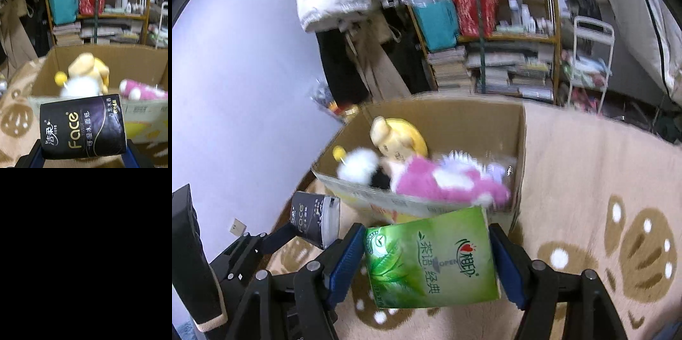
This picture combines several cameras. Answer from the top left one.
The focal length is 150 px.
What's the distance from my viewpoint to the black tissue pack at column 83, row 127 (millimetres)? ~104 mm
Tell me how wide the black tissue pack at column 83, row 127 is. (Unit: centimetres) ~4.4 cm
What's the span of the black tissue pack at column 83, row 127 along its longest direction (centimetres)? ~6.2 cm
